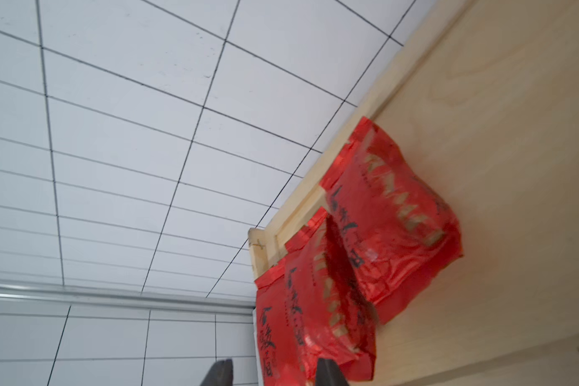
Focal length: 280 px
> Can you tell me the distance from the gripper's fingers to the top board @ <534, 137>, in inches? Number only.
5.1
